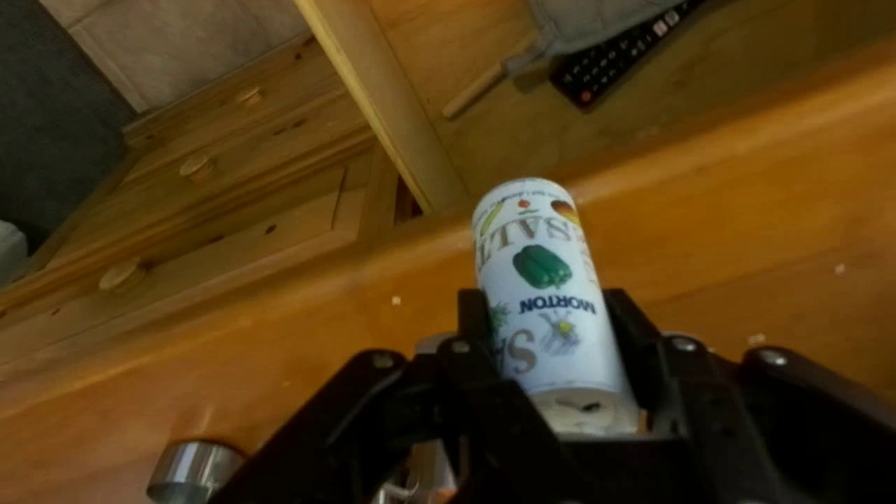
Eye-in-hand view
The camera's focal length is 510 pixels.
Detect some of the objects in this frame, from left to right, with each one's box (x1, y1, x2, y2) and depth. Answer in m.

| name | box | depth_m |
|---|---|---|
| wooden drawer cabinet | [0, 146, 398, 380] | 0.412 |
| wooden drawer cabinet | [49, 90, 373, 267] | 0.602 |
| wooden drawer cabinet | [126, 40, 344, 180] | 0.766 |
| wooden stick | [442, 36, 535, 119] | 0.427 |
| black remote control | [550, 0, 706, 111] | 0.416 |

